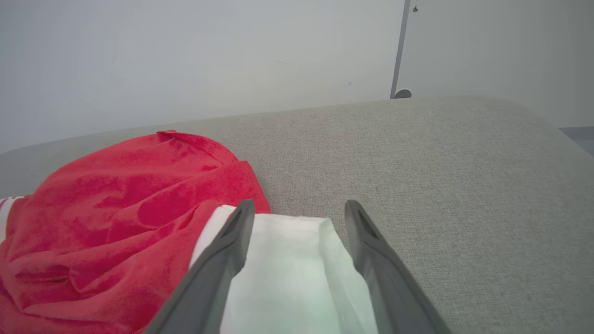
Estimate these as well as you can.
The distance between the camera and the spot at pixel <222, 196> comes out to 20.7 centimeters.
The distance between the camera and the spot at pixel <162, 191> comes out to 19.8 centimeters.
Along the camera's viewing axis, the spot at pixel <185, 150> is 25.8 centimeters out.
